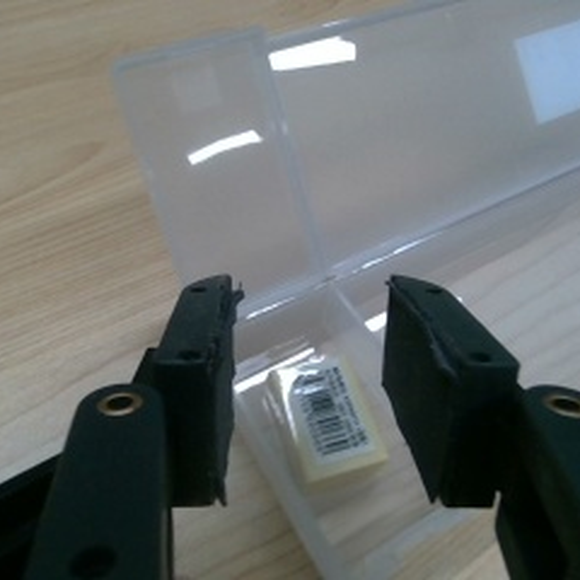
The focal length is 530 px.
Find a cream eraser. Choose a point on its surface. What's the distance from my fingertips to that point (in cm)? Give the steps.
Where the fingertips would meet: at (303, 325), depth: about 11.4 cm
Cream eraser: at (327, 428), depth: about 14.3 cm
Ahead = object depth - fingertip depth = 14.3 - 11.4 = 2.9 cm
Right of the fingertips: about 0.9 cm
Down from the fingertips: about 3.0 cm
Straight-line distance = sqrt(ahead^2 + right^2 + down^2) = sqrt(2.9^2 + 0.9^2 + 3.0^2) = 4.3 cm
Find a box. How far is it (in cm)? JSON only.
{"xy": [431, 141], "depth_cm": 17.3}
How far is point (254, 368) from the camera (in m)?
0.161
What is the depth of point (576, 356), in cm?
17.0
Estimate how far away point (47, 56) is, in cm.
24.9
